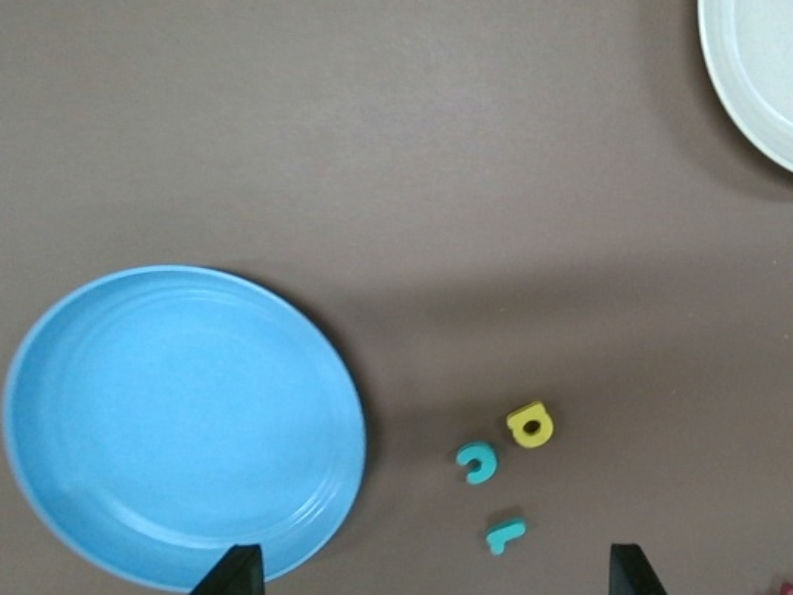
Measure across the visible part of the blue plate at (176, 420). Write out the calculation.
Physical span ≈ 19.8 cm
Edges: (6, 449), (360, 403)
Span in pixels = √((360 - 6)² + (449 - 403)²) = 357 px
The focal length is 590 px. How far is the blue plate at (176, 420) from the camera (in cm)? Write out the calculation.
Distance = focal length · physical span / span in pixels = 590 · 19.8 / 357 = 32.7 cm
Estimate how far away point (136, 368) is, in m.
0.340
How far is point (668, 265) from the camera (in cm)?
34.6
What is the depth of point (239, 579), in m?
0.135
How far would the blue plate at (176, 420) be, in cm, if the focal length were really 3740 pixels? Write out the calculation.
Distance = focal length · physical span / span in pixels = 3740 · 19.8 / 357 = 207.4 cm
